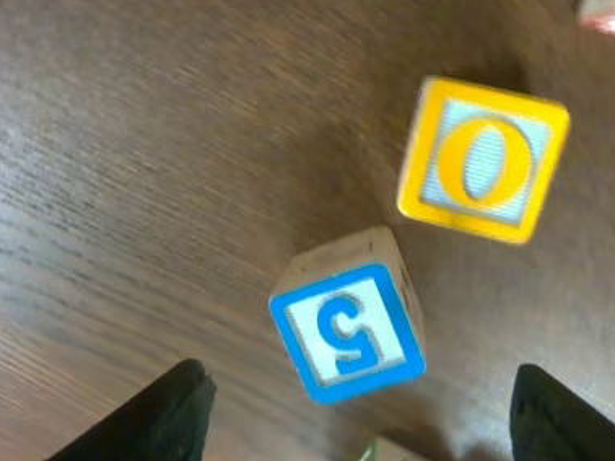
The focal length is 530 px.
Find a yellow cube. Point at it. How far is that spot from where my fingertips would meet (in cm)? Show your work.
Where the fingertips would meet: at (355, 389), depth: about 9.5 cm
Yellow cube: at (488, 132), depth: about 11.1 cm
Ahead = object depth - fingertip depth = 11.1 - 9.5 = 1.6 cm
Right of the fingertips: about 2.8 cm
Down from the fingertips: about -4.8 cm
Straight-line distance = sqrt(ahead^2 + right^2 + down^2) = sqrt(1.6^2 + 2.8^2 + (-4.8)^2) = 5.8 cm
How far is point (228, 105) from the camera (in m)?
0.146
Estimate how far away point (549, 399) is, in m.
0.078
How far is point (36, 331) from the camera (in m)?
0.167
